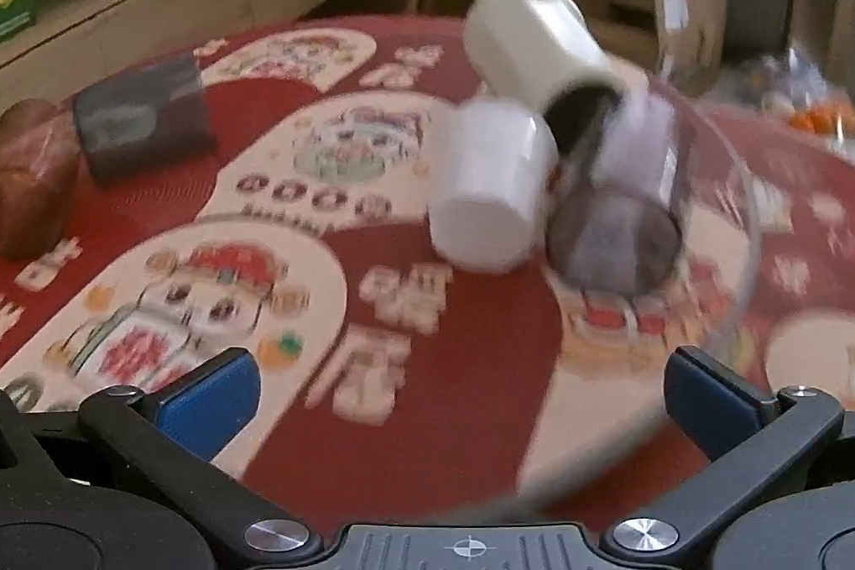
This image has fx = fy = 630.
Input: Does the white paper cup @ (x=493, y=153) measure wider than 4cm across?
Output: yes
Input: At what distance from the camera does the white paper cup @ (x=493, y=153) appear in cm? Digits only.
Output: 29.5
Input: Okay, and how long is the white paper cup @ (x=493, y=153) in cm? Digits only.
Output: 8.8
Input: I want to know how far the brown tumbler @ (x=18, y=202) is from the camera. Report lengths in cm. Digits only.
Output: 28.2
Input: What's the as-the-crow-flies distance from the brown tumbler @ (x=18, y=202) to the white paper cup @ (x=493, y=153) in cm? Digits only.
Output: 26.4
